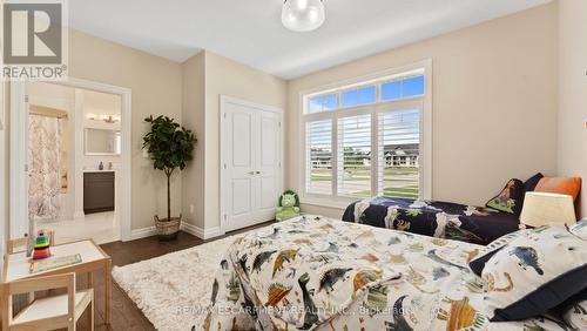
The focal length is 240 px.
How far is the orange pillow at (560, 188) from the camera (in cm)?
204.9
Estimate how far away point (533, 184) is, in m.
2.48
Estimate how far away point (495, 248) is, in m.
1.17
